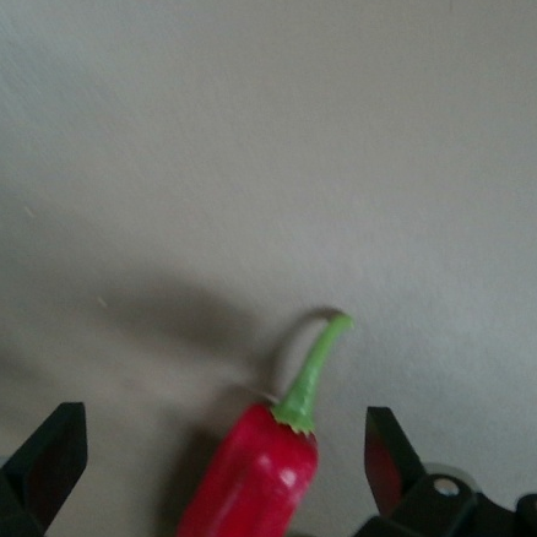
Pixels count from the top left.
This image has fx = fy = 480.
Question: What translation of the gripper, in its own frame, lands the fingertips on the red chili pepper at (265, 464) in cm?
Answer: right: 1 cm, down: 2 cm, forward: 1 cm

